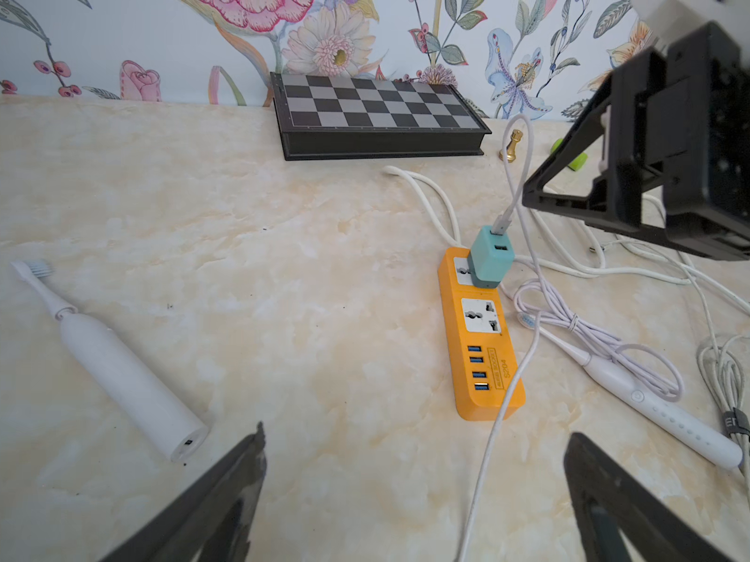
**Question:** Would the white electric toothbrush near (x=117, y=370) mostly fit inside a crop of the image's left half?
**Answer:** Yes.

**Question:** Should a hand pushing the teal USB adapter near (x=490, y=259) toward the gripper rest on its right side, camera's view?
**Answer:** Yes.

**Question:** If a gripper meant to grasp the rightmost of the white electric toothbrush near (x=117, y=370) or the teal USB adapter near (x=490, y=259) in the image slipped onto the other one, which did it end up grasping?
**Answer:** The white electric toothbrush.

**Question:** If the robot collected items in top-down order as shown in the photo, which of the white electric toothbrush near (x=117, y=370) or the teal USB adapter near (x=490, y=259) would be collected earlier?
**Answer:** The teal USB adapter.

